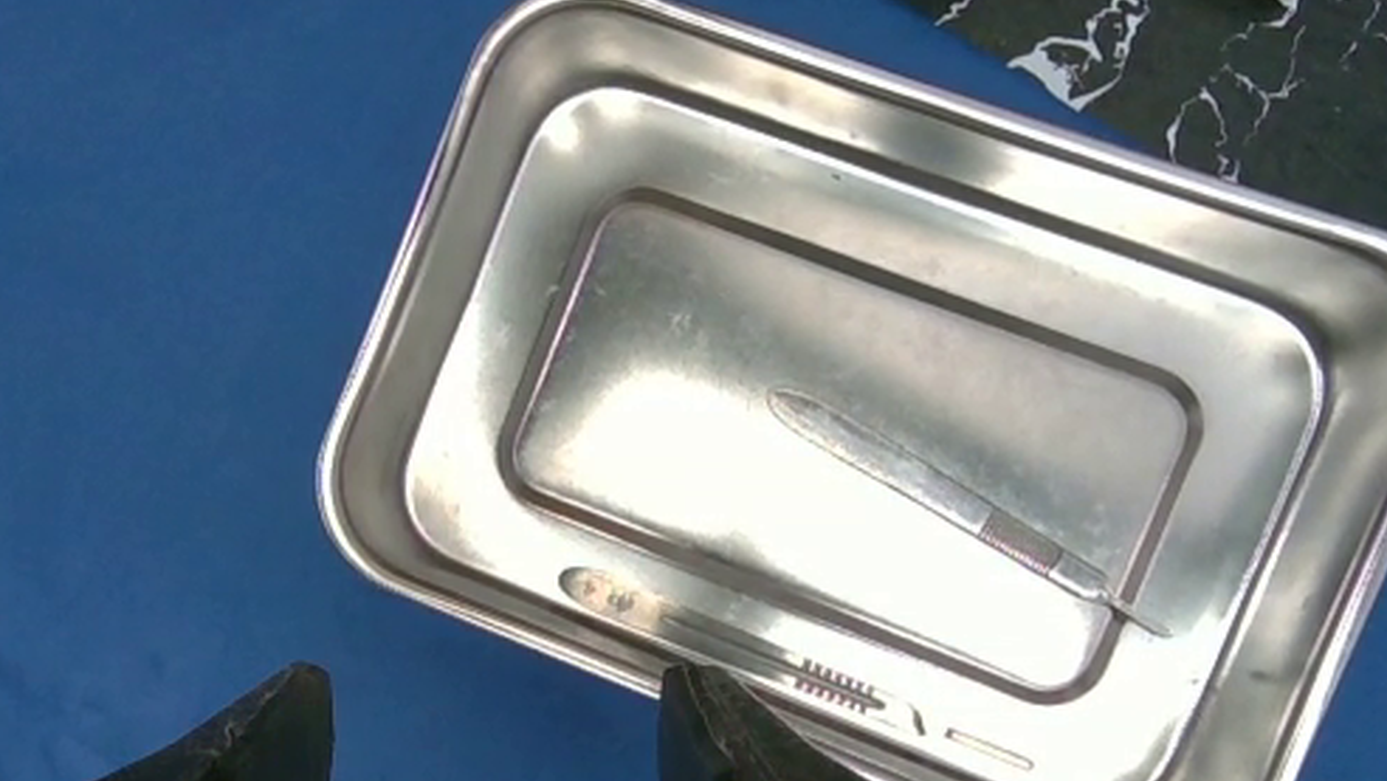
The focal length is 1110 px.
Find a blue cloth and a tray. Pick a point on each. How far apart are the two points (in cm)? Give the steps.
Blue cloth: pixel (38, 164), depth ~ 33.8 cm
Tray: pixel (779, 365), depth ~ 30.6 cm
Gap across the image ~ 23.1 cm
Depth gap = 33.8 - 30.6 = 3.2 cm
Total distance = sqrt(gap across the image**2 + depth gap**2) = sqrt(23.1**2 + 3.2**2) = 23.3 cm
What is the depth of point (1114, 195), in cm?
26.7
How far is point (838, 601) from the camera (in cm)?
30.3
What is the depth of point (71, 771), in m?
0.334
